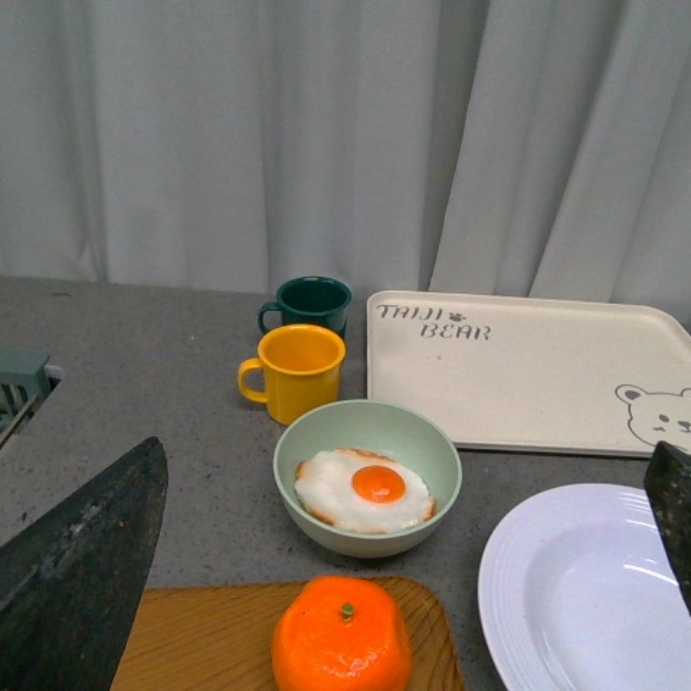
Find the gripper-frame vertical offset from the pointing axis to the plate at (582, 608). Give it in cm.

Go 27 cm down.

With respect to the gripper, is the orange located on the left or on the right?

I'm going with left.

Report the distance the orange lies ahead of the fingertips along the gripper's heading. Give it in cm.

10 cm.

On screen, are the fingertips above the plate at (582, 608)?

Yes.

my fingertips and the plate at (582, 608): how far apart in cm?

The gap is 35 cm.

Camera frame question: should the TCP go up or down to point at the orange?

Shift down, then it points at the orange.

